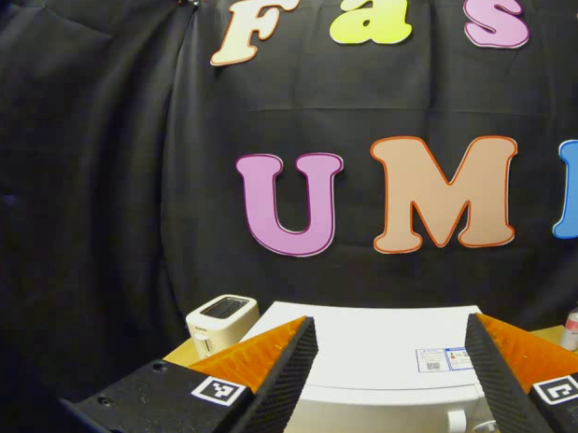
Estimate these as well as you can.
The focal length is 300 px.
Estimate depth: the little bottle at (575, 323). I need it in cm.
41.1
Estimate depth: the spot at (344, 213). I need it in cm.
71.8
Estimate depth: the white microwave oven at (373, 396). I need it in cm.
28.9
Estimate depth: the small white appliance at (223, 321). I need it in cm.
65.7
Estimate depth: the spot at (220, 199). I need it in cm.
85.7
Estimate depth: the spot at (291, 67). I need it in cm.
72.6
